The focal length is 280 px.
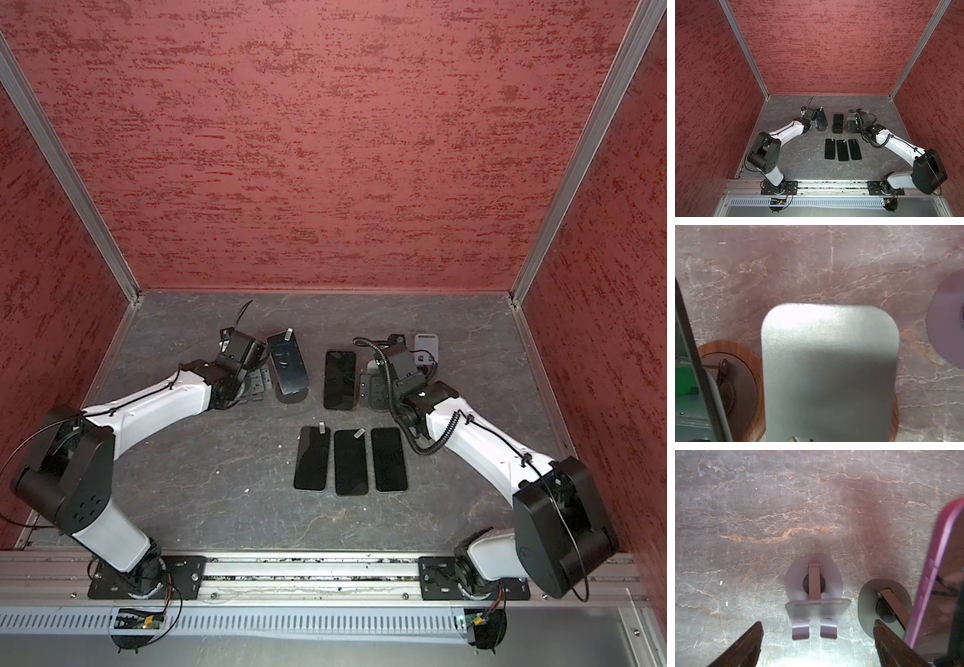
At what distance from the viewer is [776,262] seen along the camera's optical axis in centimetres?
26.4

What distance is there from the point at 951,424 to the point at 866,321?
0.125 metres

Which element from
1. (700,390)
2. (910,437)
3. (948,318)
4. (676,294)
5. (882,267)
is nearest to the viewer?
(676,294)

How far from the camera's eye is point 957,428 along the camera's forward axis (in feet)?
0.670

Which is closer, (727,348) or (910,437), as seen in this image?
(910,437)

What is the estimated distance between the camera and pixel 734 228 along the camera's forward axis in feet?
0.923

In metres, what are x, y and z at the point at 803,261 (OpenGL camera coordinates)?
(-0.015, 0.060, -0.262)

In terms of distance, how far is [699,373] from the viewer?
13.8cm

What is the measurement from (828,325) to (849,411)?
0.043 m

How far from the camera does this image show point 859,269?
0.831 ft

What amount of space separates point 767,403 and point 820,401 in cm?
3.0

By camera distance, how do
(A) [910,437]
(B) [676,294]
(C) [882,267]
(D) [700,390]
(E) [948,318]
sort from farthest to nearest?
1. (C) [882,267]
2. (E) [948,318]
3. (A) [910,437]
4. (D) [700,390]
5. (B) [676,294]

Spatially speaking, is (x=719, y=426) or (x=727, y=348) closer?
(x=719, y=426)

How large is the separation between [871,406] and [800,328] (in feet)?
0.168

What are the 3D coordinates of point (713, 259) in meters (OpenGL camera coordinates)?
(-0.102, 0.064, -0.272)

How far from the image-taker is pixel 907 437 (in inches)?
8.08

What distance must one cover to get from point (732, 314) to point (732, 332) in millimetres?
16

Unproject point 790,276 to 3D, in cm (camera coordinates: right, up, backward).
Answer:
(-2.6, 4.7, -25.8)

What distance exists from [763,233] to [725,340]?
10.3 cm

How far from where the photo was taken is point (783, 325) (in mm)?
138

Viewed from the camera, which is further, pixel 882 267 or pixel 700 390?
pixel 882 267

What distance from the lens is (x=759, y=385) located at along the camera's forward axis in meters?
0.220

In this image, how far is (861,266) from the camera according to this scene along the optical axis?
0.254 m
